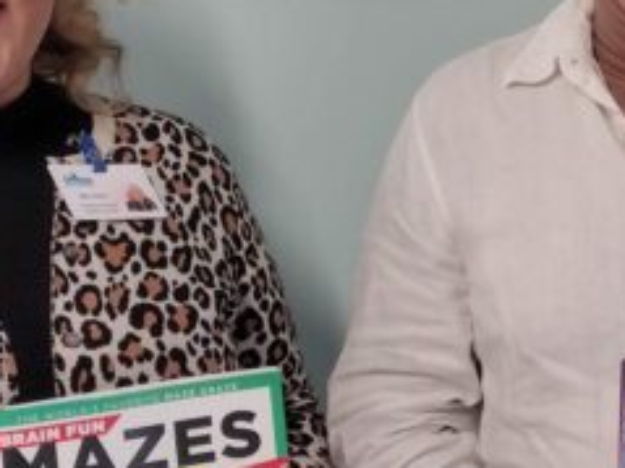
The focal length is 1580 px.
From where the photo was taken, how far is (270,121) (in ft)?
7.25

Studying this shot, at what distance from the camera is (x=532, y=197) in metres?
1.76

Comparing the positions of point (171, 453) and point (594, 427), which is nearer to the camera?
point (171, 453)

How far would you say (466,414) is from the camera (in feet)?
6.05

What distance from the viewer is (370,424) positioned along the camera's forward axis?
71.3 inches

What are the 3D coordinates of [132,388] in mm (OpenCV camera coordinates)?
(-154, 137, 1461)

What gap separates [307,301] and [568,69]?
2.03 ft

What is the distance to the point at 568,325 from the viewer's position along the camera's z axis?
5.66ft

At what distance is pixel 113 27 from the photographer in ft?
7.33

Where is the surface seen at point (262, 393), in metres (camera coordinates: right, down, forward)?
(-0.04, 0.14, 1.46)

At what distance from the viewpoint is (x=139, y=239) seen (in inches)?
63.4

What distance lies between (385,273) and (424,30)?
0.44 meters

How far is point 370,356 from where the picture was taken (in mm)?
1847

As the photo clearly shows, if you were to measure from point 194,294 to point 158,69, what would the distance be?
675mm

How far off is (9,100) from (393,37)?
0.67 metres

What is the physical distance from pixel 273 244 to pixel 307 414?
21.2 inches

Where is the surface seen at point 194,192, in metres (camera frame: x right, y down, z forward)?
(-0.12, -0.04, 1.69)

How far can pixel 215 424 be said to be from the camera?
57.2 inches

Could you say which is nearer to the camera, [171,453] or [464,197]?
[171,453]

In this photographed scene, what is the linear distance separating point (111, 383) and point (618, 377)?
0.54 metres
